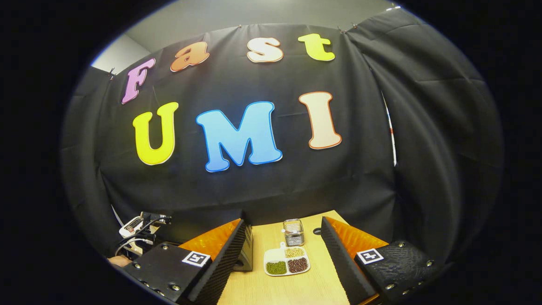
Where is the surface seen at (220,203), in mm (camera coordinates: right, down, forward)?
(-240, 266, 635)

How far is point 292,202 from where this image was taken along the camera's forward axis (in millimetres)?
671

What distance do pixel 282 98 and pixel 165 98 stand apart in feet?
1.952

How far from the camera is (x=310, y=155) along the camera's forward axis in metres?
0.668

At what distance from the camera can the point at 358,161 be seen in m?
0.687

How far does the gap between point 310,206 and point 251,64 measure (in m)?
0.855

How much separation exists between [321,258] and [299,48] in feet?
3.745

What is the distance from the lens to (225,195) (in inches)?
25.09

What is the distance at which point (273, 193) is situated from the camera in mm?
660

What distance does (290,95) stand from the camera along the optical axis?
0.649 meters

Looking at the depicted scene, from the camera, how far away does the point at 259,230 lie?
61.8 cm

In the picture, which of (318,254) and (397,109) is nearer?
(318,254)

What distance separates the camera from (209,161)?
621mm

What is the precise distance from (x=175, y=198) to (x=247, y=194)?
383mm

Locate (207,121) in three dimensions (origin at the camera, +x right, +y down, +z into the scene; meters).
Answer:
(-0.282, -0.155, 0.607)

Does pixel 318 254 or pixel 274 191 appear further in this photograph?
pixel 274 191

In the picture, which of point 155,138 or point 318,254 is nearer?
point 318,254

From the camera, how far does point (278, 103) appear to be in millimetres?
644

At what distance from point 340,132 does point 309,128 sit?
16.6 centimetres

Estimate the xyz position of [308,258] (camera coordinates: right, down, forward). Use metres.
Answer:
(0.127, 0.422, 0.384)

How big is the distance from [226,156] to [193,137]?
0.600 feet
